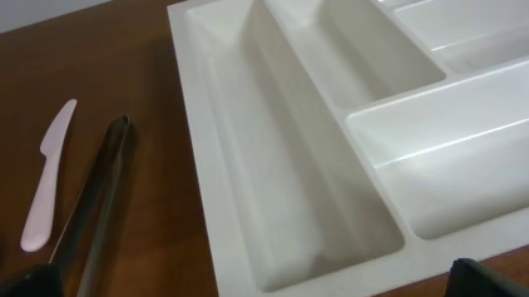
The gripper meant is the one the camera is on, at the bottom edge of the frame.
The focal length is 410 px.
State the distance between the gripper fingertips and the white plastic knife located at x=36, y=231. Answer in cm. The gap between the jaw tips and the white plastic knife located at x=36, y=231 is about 25.5 cm.
